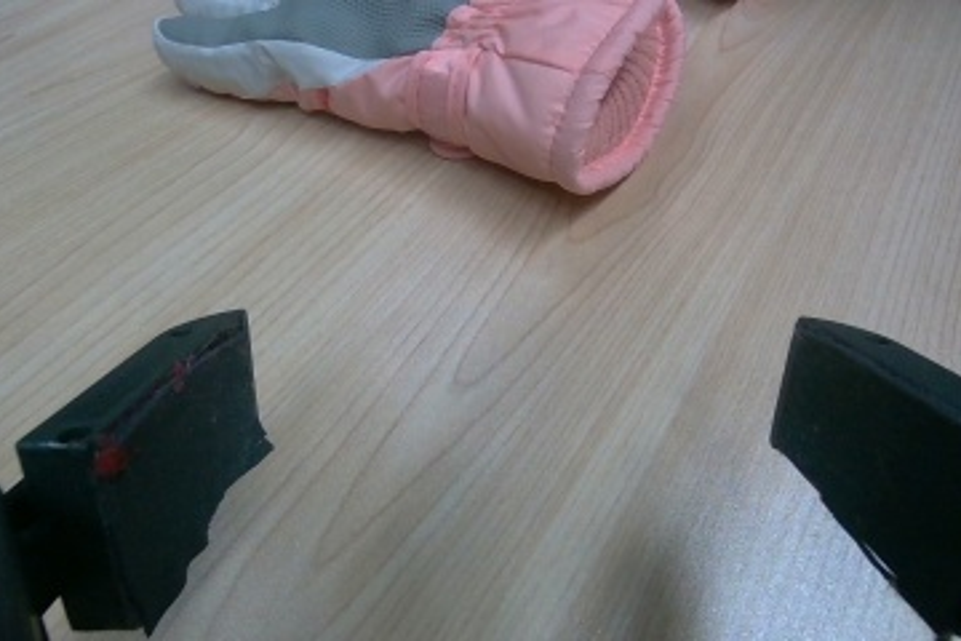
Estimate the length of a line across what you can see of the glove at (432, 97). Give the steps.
Actual size ≈ 15.5 cm
Edges: (241, 97), (671, 97)
Size in pixels = 671 - 241 = 430 px
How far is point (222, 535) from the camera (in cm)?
12.2
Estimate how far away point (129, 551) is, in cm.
6.4
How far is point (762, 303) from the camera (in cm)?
15.3
